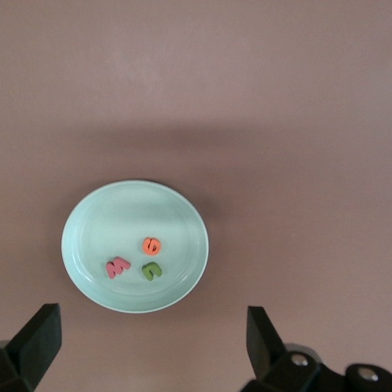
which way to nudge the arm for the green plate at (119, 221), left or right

Left

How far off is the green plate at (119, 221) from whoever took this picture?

438 millimetres

